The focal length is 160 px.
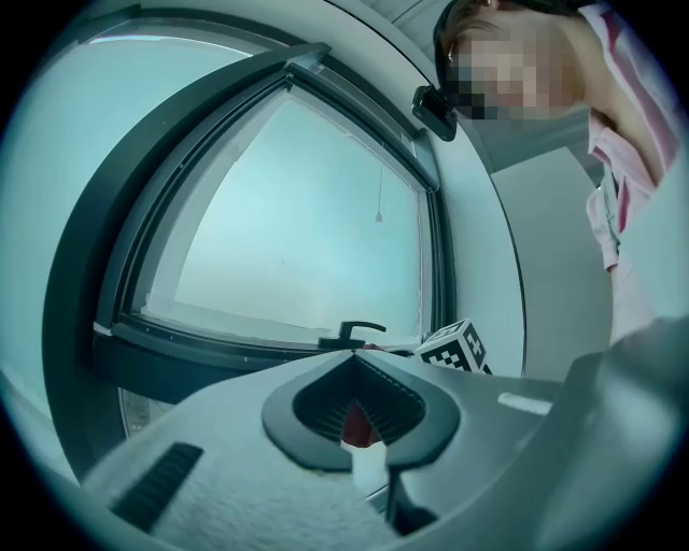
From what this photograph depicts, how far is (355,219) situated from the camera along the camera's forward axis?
18.35 inches

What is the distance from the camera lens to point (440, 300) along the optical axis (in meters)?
0.57

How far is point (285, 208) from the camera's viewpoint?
1.118ft

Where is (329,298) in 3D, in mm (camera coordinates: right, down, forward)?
(-43, 59, 374)

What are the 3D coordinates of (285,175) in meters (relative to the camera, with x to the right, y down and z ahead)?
(-0.153, -0.239, 0.349)

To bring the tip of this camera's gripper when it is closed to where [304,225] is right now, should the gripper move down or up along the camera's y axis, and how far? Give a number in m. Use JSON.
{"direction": "up", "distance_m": 0.165}

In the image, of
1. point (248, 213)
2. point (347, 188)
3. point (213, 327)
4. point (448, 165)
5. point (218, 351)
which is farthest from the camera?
point (448, 165)

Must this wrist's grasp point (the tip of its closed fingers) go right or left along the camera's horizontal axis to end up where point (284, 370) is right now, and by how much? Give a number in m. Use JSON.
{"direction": "left", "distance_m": 0.042}

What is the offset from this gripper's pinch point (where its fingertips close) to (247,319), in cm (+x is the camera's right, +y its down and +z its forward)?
(-19.3, 3.0, 15.3)

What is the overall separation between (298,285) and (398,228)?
44.7 centimetres

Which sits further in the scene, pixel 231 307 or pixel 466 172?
pixel 466 172

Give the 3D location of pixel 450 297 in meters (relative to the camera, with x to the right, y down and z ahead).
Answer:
(0.401, 0.096, 0.578)

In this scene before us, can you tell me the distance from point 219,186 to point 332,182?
29.3 cm

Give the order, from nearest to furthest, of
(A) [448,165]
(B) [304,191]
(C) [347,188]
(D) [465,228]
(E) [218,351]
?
1. (E) [218,351]
2. (B) [304,191]
3. (C) [347,188]
4. (D) [465,228]
5. (A) [448,165]

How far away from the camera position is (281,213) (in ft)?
1.09

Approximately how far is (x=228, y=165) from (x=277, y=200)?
13.9 centimetres

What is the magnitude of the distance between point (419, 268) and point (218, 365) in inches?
27.11

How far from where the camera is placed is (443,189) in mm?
743

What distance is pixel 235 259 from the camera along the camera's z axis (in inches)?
10.46

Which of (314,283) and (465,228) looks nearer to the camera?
(314,283)

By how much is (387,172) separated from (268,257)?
1.992ft

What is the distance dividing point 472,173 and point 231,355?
3.700 ft

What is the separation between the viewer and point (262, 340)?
0.26m

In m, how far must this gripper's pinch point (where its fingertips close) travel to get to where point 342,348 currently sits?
0.24

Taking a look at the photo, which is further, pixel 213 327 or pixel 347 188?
pixel 347 188

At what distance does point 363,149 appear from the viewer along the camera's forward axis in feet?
1.82

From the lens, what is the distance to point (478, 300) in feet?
1.75
